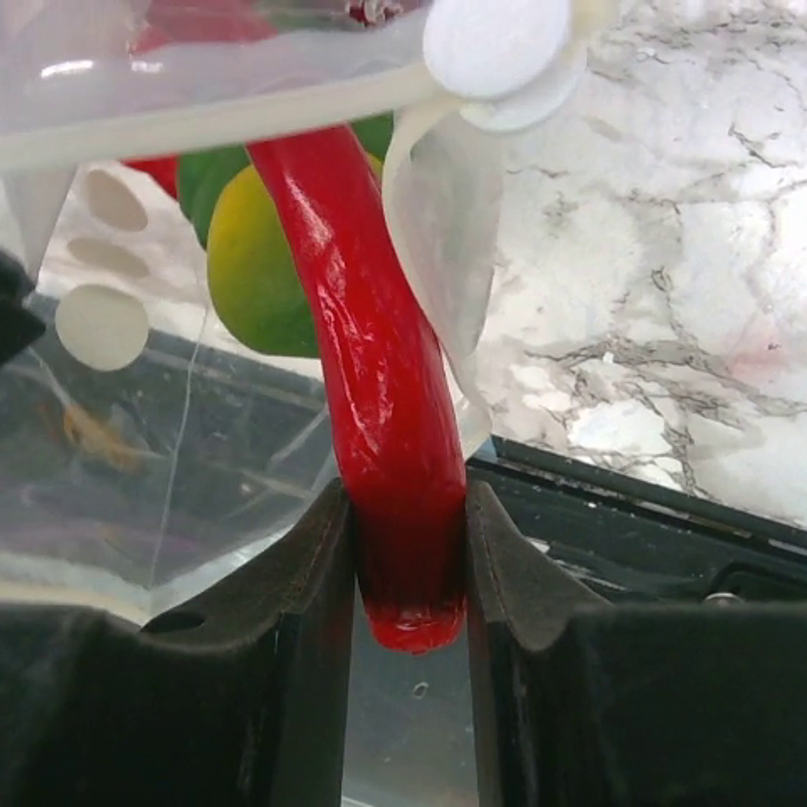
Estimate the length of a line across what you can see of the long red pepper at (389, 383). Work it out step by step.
Real span: about 2.2 cm
Edges: (327, 400), (443, 370)
Span in pixels = sqrt((443 - 327)^2 + (400 - 370)^2) = 120 px
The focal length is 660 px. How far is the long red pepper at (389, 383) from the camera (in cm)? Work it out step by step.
Depth = focal length * real span / span in pixels = 660 * 2.2 / 120 = 12.1 cm
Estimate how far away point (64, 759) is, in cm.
3.7
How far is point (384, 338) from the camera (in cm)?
11.3
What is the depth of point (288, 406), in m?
0.427
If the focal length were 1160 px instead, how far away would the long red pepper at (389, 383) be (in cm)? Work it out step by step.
Depth = focal length * real span / span in pixels = 1160 * 2.2 / 120 = 21.3 cm
